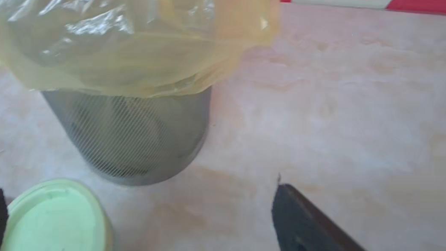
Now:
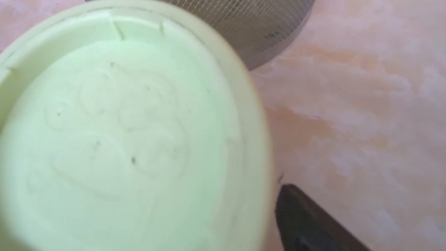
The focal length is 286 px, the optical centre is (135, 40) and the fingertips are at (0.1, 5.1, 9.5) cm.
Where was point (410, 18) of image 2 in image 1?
[255, 152]
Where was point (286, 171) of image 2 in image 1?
[177, 249]
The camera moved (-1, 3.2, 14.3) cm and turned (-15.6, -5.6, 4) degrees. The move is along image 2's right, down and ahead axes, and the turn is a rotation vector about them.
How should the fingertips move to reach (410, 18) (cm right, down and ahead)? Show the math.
Match in image 1: (255, 152)
Lens distortion: small
Corrected for the turn = (255, 152) rotated by (15.6, 5.6, -4) degrees = (285, 63)
Shift in x = 285 - 410 = -125 px
Pixels from centre = 285 - 135 = 150 px
Depth = (focal length · move right - pixels from centre · move ahead) / shift = (286 · (-1) - 150 · 14.3) / (-125) = (-286 - 2145) / (-125) = -2431 / (-125) = 19.4 cm
Right of the camera = (x - centre x) · depth / focal length = (410 - 135) · 19.4 / 286 = 18.7 cm
Down from the camera = (y - centre y) · depth / focal length = (18 - 40) · 19.4 / 286 = -1.5 cm
Offset = (right, down, depth) - fingertips = (18.7, -1.5, 19.4) - (0.1, 5.1, 9.5) = (18.6, -6.6, 9.9) cm
Would closing now pinch that exact spot? no
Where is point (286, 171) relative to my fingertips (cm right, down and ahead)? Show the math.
Match in image 1: (177, 249)
Lens distortion: small
Corrected for the turn = (177, 249) rotated by (15.6, 5.6, -4) degrees = (209, 146)
Shift in x = 209 - 286 = -77 px
Pixels from centre = 209 - 135 = 74 px
Depth = (focal length · move right - pixels from centre · move ahead) / shift = (286 · (-1) - 74 · 14.3) / (-77) = (-286 - 1058.2) / (-77) = -1344.2 / (-77) = 17.5 cm
Right of the camera ≈ 9.2 cm
Down from the camera ≈ 7.5 cm
Offset = (right, down, depth) - fingertips = (9.2, 7.5, 17.5) - (0.1, 5.1, 9.5) = (9.1, 2.4, 8.0) cm
Would closing now pinch that exact spot? no
